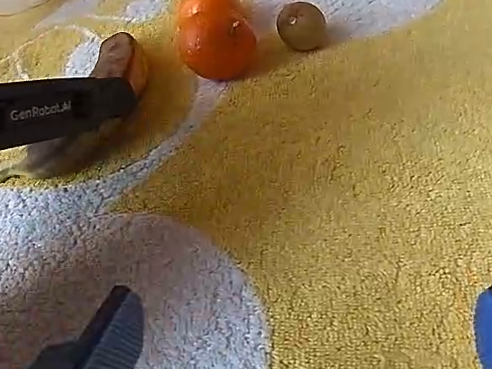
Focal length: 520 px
[request] Left or right: which way does the small brown fruit at (302, 26) travel to reach the orange at (218, 45) in this shot?
[reply] Left.
[request] Is the orange at (218, 45) narrow enough to grasp if the fingers open to 2.9 cm? (yes/no)
[reply] No.
